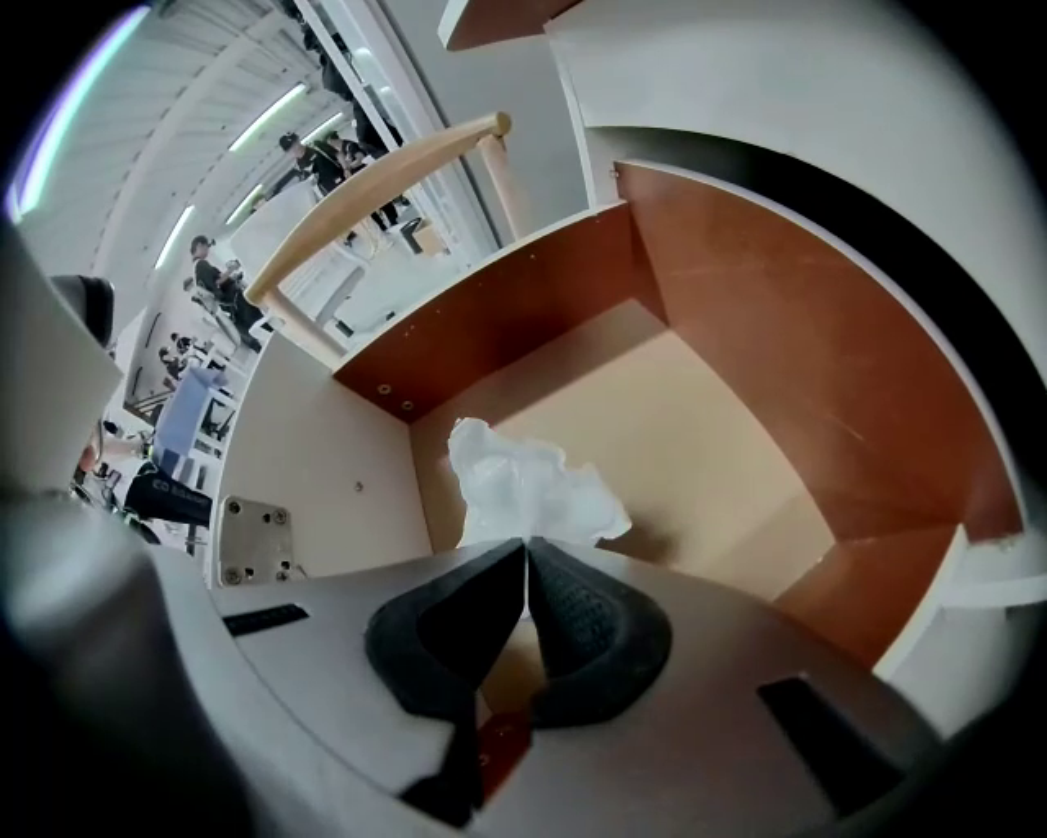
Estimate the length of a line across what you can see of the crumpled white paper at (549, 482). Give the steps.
Physical size ≈ 7.5 cm
Opposite edges: (458, 482), (604, 482)
Size in pixels = 604 - 458 = 146 px
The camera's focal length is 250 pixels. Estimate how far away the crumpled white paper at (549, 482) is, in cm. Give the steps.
Depth = focal length × physical size / size in pixels = 250 × 7.5 / 146 = 12.8 cm
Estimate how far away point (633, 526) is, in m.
0.150
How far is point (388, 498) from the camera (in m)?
0.172
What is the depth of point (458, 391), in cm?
24.7
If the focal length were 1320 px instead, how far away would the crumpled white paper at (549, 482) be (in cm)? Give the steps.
Depth = focal length × physical size / size in pixels = 1320 × 7.5 / 146 = 67.8 cm
